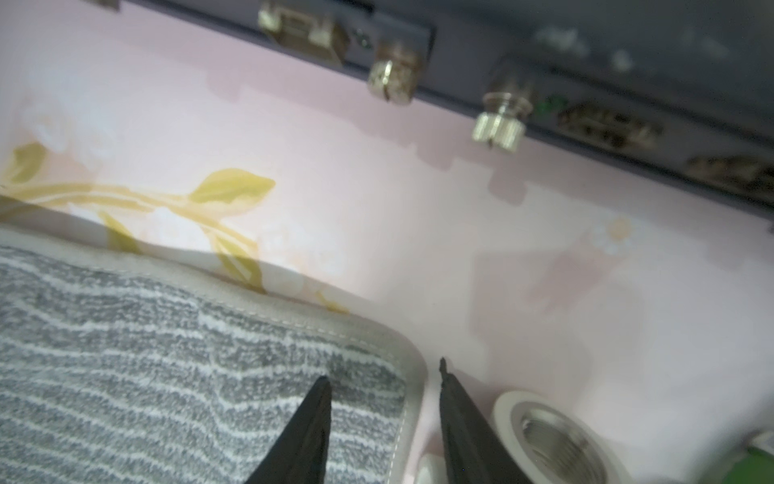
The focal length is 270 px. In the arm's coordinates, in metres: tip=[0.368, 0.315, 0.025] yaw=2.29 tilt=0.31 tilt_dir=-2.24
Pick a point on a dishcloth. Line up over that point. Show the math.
Dishcloth: pixel (146, 356)
Going straight down, the gripper lands at: (385, 385)
Gap right in the image ~ -0.096 m
Gap up in the image ~ 0.003 m
Image right, in the arm's axes = (cos(yaw), sin(yaw)) = (cos(2.29), sin(2.29)) = (-0.659, 0.752)
Image up, in the arm's axes = (-sin(yaw), cos(yaw)) = (-0.752, -0.659)
Move = gap right * image right + gap up * image up = -0.096 * (-0.659, 0.752) + 0.003 * (-0.752, -0.659) = (0.061, -0.074) m
New position = tip + move = (0.368, 0.315) + (0.061, -0.074) = (0.429, 0.241) m
Distance to move = sqrt(0.061**2 + (-0.074)**2) = 0.096 m
Lined up already (within 0.02 m)? 0.096 >= 0.02, so no
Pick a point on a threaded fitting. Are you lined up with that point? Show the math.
Threaded fitting: pixel (552, 436)
Going straight down, the gripper lands at: (385, 385)
Gap right in the image ~ 0.055 m
Gap up in the image ~ -0.008 m
Image right, in the arm's axes = (cos(yaw), sin(yaw)) = (cos(2.29), sin(2.29)) = (-0.659, 0.752)
Image up, in the arm's axes = (-sin(yaw), cos(yaw)) = (-0.752, -0.659)
Move = gap right * image right + gap up * image up = 0.055 * (-0.659, 0.752) + (-0.008) * (-0.752, -0.659) = (-0.030, 0.047) m
New position = tip + move = (0.368, 0.315) + (-0.030, 0.047) = (0.338, 0.362) m
Distance to move = sqrt((-0.030)**2 + 0.047**2) = 0.056 m
Lined up (within 0.02 m)? 0.056 >= 0.02, so no
